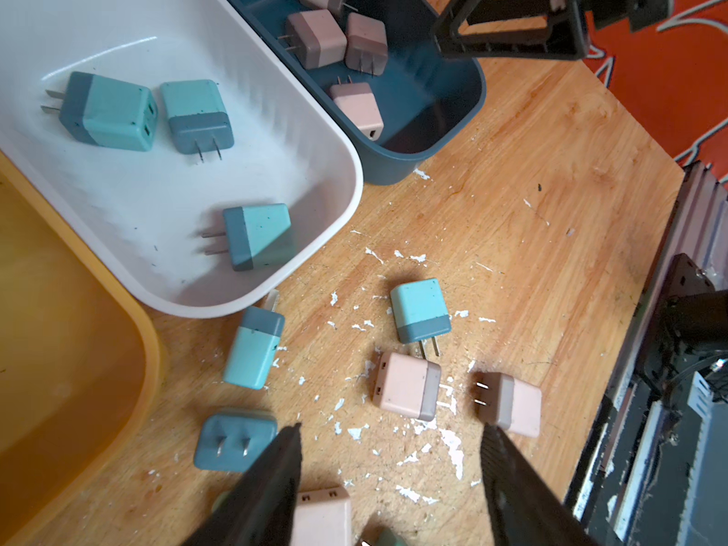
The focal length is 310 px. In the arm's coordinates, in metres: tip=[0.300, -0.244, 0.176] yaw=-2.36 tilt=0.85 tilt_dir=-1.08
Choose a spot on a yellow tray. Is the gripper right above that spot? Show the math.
Yellow tray: at (51, 347)
Spot straight below the gripper: (324, 405)
Offset right in the picture: about -0.171 m
Offset up in the picture: about 0.036 m
Picture right, in the arm's axes = (cos(yaw), sin(yaw)) = (cos(-2.36), sin(-2.36)) = (-0.710, -0.704)
Picture up, in the arm's axes = (-sin(yaw), cos(yaw)) = (0.704, -0.710)
Move = offset right * picture right + offset up * picture up = -0.171 * (-0.710, -0.704) + 0.036 * (0.704, -0.710) = (0.147, 0.095) m
New position = tip + move = (0.300, -0.244) + (0.147, 0.095) = (0.447, -0.149) m
Length of the move = sqrt(0.147^2 + 0.095^2) = 0.175 m
Lined up (within 0.02 m)? 0.175 >= 0.02, so no
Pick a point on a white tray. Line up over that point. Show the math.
White tray: at (138, 202)
Spot straight below the gripper: (324, 405)
Offset right in the picture: about -0.147 m
Offset up in the picture: about 0.134 m
Picture right, in the arm's axes = (cos(yaw), sin(yaw)) = (cos(-2.36), sin(-2.36)) = (-0.710, -0.704)
Picture up, in the arm's axes = (-sin(yaw), cos(yaw)) = (0.704, -0.710)
Move = offset right * picture right + offset up * picture up = -0.147 * (-0.710, -0.704) + 0.134 * (0.704, -0.710) = (0.199, 0.008) m
New position = tip + move = (0.300, -0.244) + (0.199, 0.008) = (0.499, -0.236) m
Length of the move = sqrt(0.199^2 + 0.008^2) = 0.199 m
Lined up already (within 0.02 m)? 0.199 >= 0.02, so no
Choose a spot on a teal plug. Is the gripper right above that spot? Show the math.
Teal plug: at (107, 112)
Spot straight below the gripper: (324, 405)
Offset right in the picture: about -0.166 m
Offset up in the picture: about 0.183 m
Picture right, in the arm's axes = (cos(yaw), sin(yaw)) = (cos(-2.36), sin(-2.36)) = (-0.710, -0.704)
Picture up, in the arm's axes = (-sin(yaw), cos(yaw)) = (0.704, -0.710)
Move = offset right * picture right + offset up * picture up = -0.166 * (-0.710, -0.704) + 0.183 * (0.704, -0.710) = (0.247, -0.013) m
New position = tip + move = (0.300, -0.244) + (0.247, -0.013) = (0.547, -0.257) m
Length of the move = sqrt(0.247^2 + (-0.013)^2) = 0.247 m
Lined up (within 0.02 m)? 0.247 >= 0.02, so no
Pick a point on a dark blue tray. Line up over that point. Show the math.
Dark blue tray: at (430, 91)
Spot straight below the gripper: (324, 405)
Offset right in the picture: about 0.100 m
Offset up in the picture: about 0.309 m
Picture right, in the arm's axes = (cos(yaw), sin(yaw)) = (cos(-2.36), sin(-2.36)) = (-0.710, -0.704)
Picture up, in the arm's axes = (-sin(yaw), cos(yaw)) = (0.704, -0.710)
Move = offset right * picture right + offset up * picture up = 0.100 * (-0.710, -0.704) + 0.309 * (0.704, -0.710) = (0.147, -0.290) m
New position = tip + move = (0.300, -0.244) + (0.147, -0.290) = (0.447, -0.534) m
Length of the move = sqrt(0.147^2 + (-0.290)^2) = 0.325 m
Lined up already (within 0.02 m)? 0.325 >= 0.02, so no
